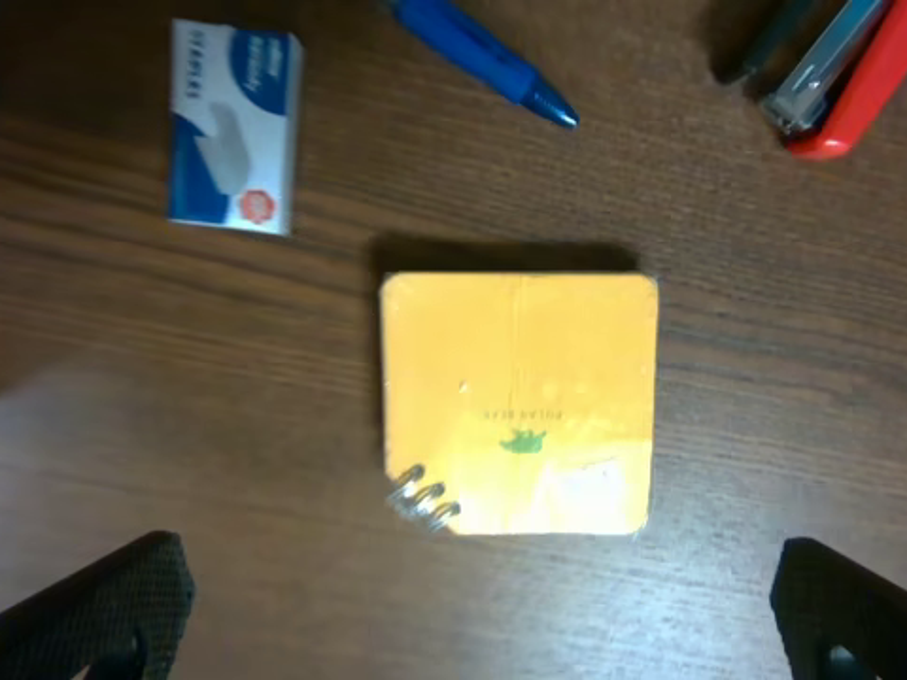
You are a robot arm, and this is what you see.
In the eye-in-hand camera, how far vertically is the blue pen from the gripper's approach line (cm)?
up 7.5 centimetres

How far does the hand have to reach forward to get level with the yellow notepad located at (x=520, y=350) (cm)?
9.0 centimetres

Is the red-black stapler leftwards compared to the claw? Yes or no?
no

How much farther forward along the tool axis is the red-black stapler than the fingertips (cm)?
11.0 centimetres

